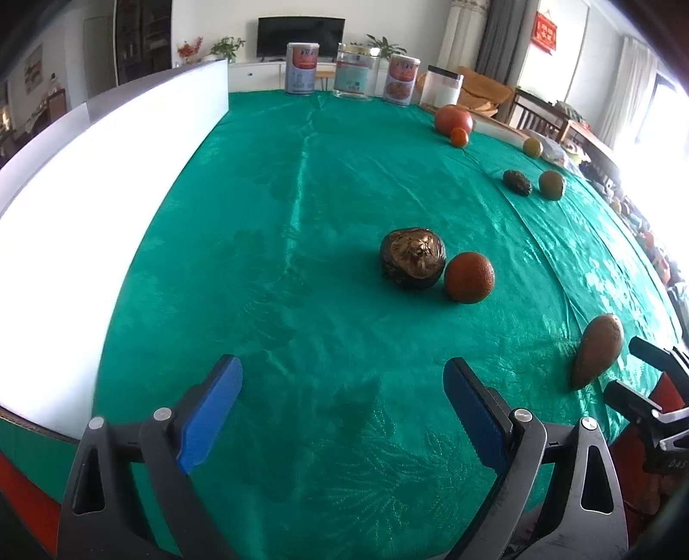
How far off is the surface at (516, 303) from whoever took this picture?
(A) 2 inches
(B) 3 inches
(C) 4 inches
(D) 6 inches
(D)
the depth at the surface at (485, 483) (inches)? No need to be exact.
4 inches.
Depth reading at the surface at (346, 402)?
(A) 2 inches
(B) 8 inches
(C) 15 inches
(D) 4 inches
(D)
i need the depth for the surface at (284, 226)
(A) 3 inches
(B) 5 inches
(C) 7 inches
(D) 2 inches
(C)
